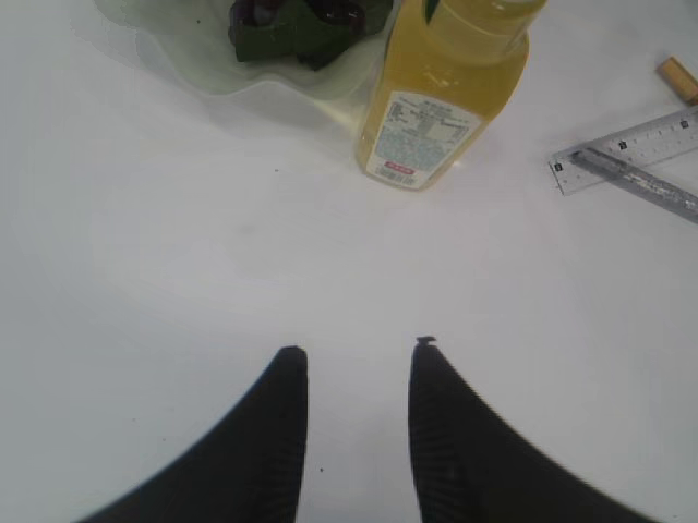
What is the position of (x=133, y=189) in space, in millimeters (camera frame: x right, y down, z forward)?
(-133, -34, 333)

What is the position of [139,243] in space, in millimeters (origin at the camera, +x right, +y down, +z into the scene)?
(-128, 0, 328)

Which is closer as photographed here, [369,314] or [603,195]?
[369,314]

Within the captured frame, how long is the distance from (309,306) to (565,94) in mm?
233

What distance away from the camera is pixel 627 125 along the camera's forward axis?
38.1cm

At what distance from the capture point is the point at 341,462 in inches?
12.62

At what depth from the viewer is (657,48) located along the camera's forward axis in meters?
0.39

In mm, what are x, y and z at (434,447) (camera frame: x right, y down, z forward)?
(15, 35, 92)

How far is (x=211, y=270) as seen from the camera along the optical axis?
330 millimetres

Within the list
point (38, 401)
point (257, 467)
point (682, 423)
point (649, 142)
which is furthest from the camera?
point (649, 142)

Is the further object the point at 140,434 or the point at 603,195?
the point at 603,195

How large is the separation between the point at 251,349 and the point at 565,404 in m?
0.20

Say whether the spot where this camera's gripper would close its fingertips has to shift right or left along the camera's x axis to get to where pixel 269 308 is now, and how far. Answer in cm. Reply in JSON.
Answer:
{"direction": "left", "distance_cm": 5.1}

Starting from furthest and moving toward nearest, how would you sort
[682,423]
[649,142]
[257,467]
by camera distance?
[649,142] > [682,423] > [257,467]

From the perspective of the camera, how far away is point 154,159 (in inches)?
13.31

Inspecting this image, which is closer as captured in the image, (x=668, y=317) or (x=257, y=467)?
(x=257, y=467)

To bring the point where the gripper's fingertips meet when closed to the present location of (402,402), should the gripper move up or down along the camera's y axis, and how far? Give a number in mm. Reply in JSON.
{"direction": "down", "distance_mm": 66}

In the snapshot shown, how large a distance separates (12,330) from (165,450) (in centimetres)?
11.2

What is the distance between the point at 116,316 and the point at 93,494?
0.10 meters

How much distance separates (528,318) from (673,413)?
11.2 centimetres

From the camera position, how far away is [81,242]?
32.4 cm

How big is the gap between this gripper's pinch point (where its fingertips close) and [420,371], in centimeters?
2.1

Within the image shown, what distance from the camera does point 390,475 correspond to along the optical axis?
32.3 centimetres

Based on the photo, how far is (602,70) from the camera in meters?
0.39

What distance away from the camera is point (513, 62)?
224 millimetres

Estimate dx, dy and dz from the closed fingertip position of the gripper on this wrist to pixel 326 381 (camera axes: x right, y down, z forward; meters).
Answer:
(-0.016, 0.052, 0.207)

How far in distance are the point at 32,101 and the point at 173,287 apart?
0.15m
